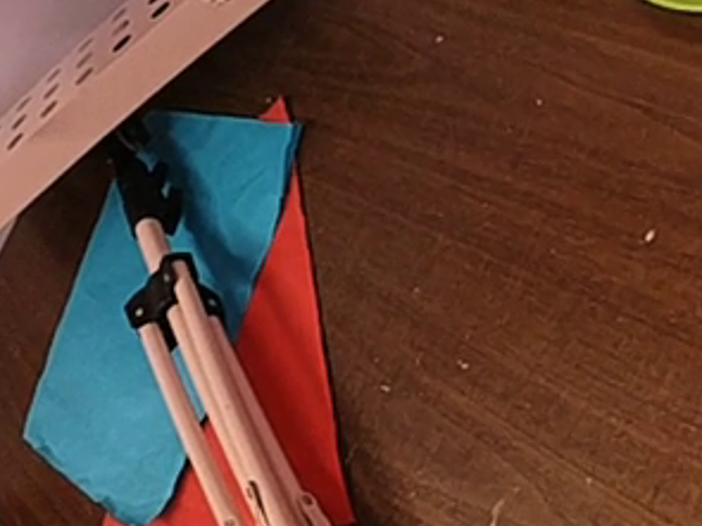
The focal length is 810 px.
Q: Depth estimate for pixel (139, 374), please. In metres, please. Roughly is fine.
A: 0.56
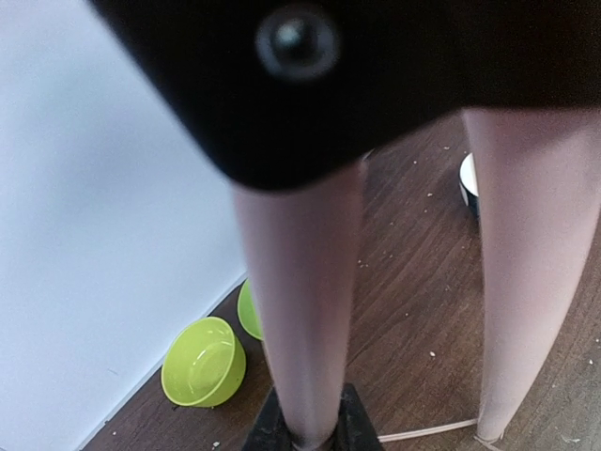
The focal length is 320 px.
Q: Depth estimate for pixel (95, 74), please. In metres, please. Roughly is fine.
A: 0.30
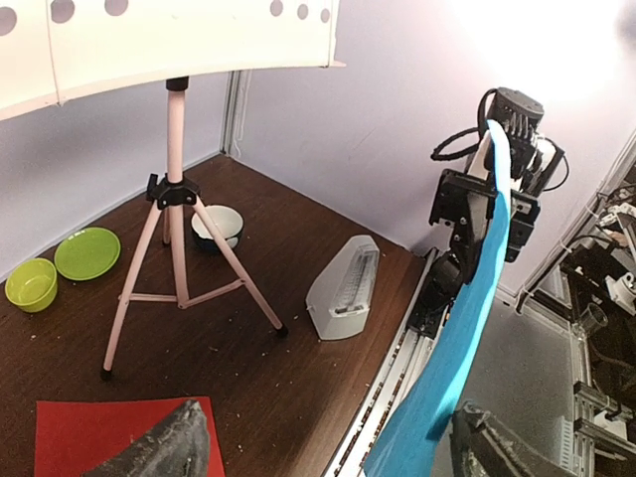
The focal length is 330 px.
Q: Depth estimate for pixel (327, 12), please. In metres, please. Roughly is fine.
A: 0.34
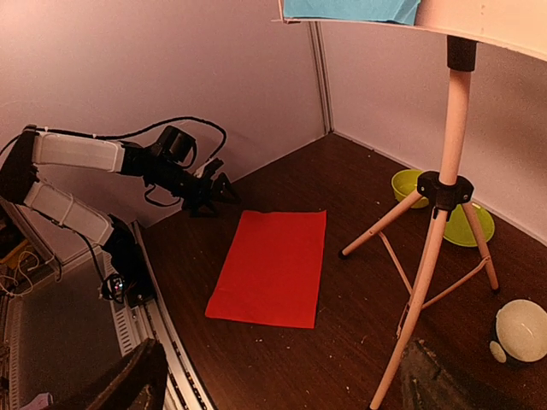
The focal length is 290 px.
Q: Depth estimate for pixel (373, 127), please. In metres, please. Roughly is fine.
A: 0.84
